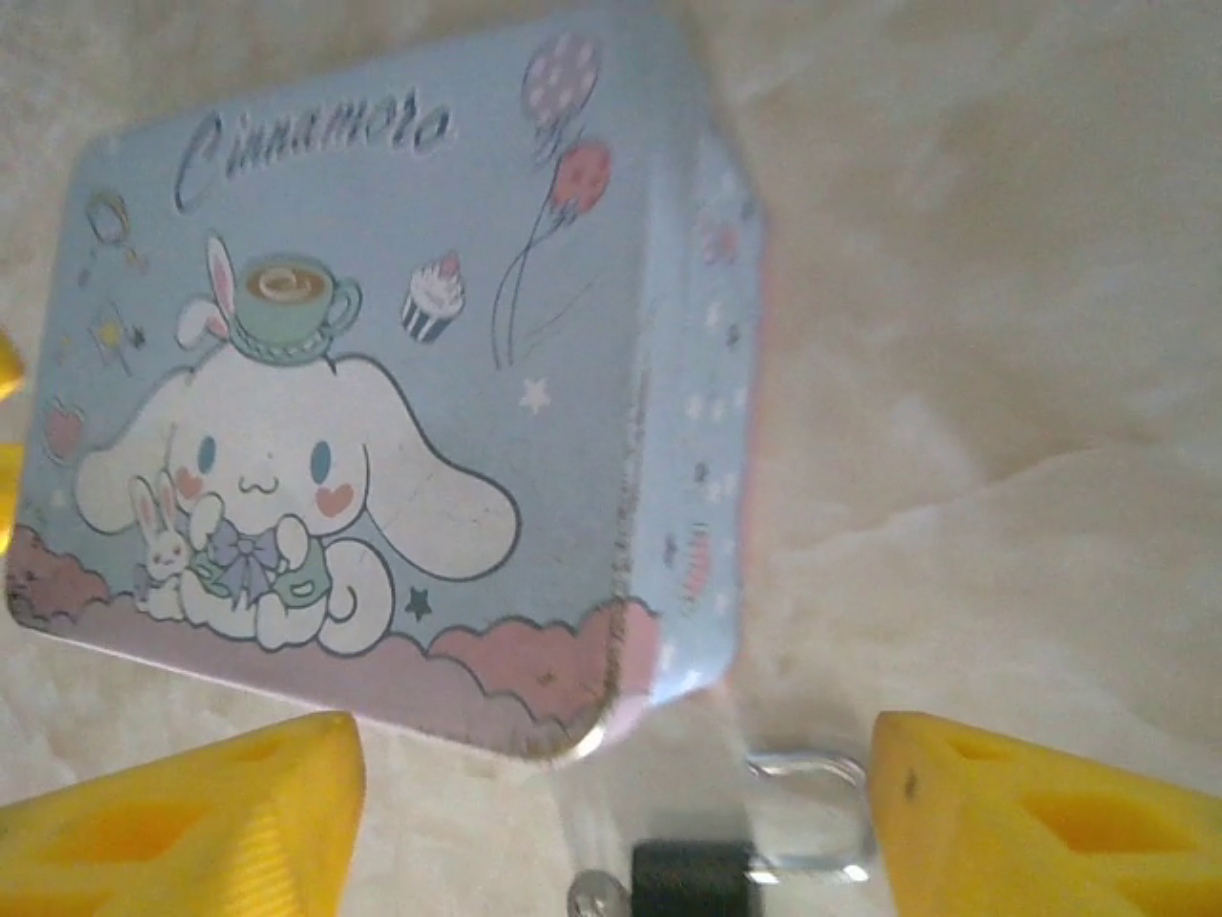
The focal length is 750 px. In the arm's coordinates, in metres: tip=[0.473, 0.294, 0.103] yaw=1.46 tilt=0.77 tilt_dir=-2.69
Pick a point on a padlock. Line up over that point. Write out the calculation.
Padlock: pixel (711, 866)
Spot straight below the gripper: (796, 680)
Offset right in the picture ≈ -0.019 m
Offset up in the picture ≈ -0.040 m
Picture right, in the arm's axes = (cos(yaw), sin(yaw)) = (cos(1.46), sin(1.46)) = (0.111, 0.994)
Picture up, in the arm's axes = (-sin(yaw), cos(yaw)) = (-0.994, 0.111)
Move = offset right · picture right + offset up · picture up = -0.019 · (0.111, 0.994) + (-0.040) · (-0.994, 0.111) = (0.038, -0.023) m
Target = tip + move = (0.473, 0.294) + (0.038, -0.023) = (0.511, 0.271) m
Distance to move = √(0.038² + (-0.023)²) = 0.044 m
Lined up to begin with (within 0.02 m)? 0.044 ≥ 0.02, so no
